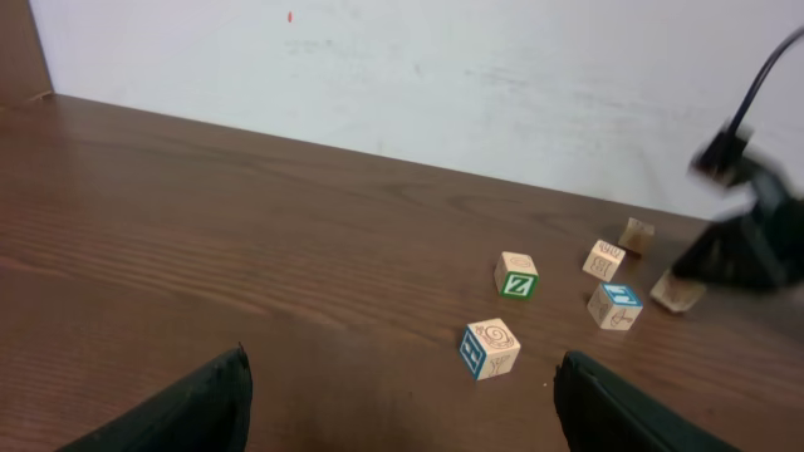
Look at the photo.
Operator: whats the distance gripper tips -> the ball block at pixel (x=604, y=259)
I need it in centimetres.
Robot: 38.9
Operator: how far do the fingers have to go forward to get to the blue-faced cube at pixel (x=616, y=305)
I need it in centimetres.
Robot: 21.5
Operator: By how much, and which way, is the blue-faced cube at pixel (x=616, y=305) off to the side of the gripper in centimetres? Positive means right.
Robot: 18.3
Operator: From the tips of the fingers, how far is it to the animal block at pixel (x=676, y=293) in centimetres?
Robot: 39.9
